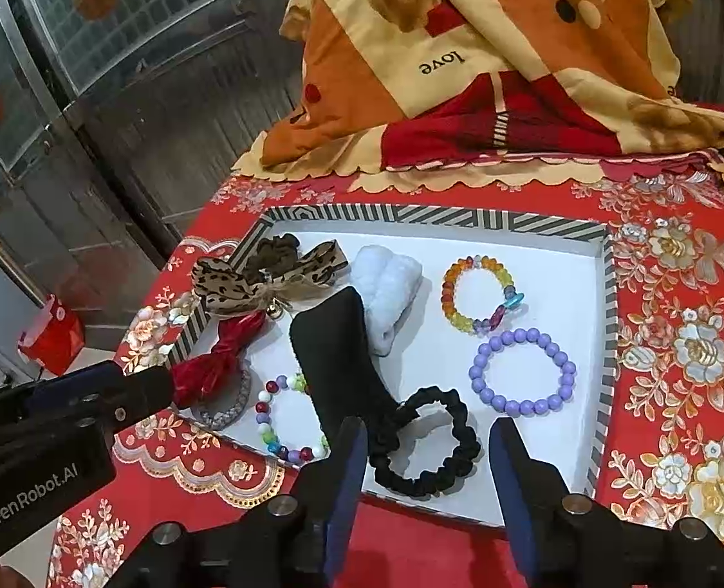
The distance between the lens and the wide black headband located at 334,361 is 23.9 cm.
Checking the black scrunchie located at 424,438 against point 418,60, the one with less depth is the black scrunchie located at 424,438.
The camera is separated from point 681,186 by 30.7 cm.
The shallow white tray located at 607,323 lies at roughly 21.9 cm from the camera.
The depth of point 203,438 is 29.4 cm.
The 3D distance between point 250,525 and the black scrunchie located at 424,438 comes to 18.4 cm.
